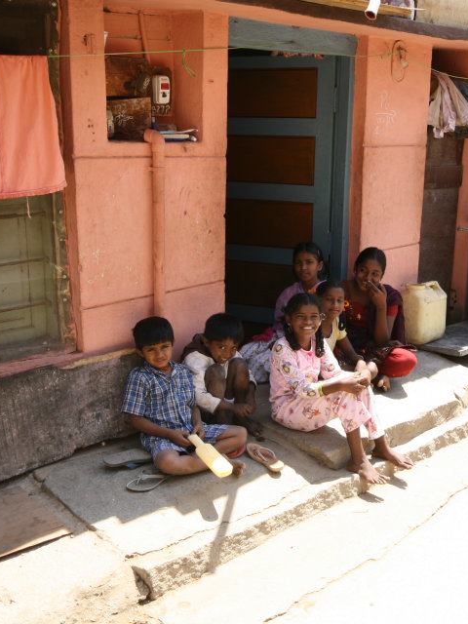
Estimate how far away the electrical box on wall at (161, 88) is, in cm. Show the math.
Endpoints: (161, 74), (161, 105)
Actual size ≈ 20.4 cm
Size in pixels = 105 − 74 = 31 px
Focal length ≈ 770 px
Distance from the camera = focal length × actual size / size in pixels = 770 × 20.4 / 31 = 506.7 cm
